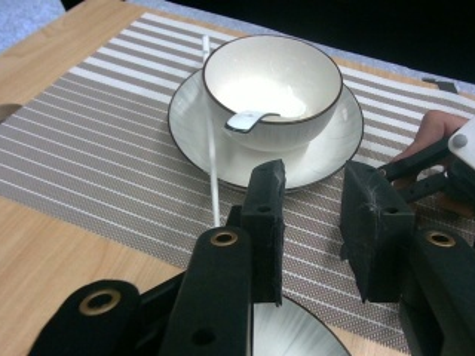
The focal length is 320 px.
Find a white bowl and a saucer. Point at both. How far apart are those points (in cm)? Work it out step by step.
White bowl: at (273, 89), depth ~ 30.5 cm
Saucer: at (192, 140), depth ~ 28.6 cm
Offset across the image ~ 8.8 cm
Depth offset = 30.5 - 28.6 = 1.9 cm
Distance = sqrt(offset across the image**2 + depth offset**2) = sqrt(8.8**2 + 1.9**2) = 9.0 cm
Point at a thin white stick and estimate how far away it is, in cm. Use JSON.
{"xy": [211, 149], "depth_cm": 25.6}
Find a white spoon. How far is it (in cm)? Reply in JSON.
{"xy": [247, 119], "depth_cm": 21.0}
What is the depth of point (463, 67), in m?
1.13
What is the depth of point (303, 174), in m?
0.28
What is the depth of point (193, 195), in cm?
27.4
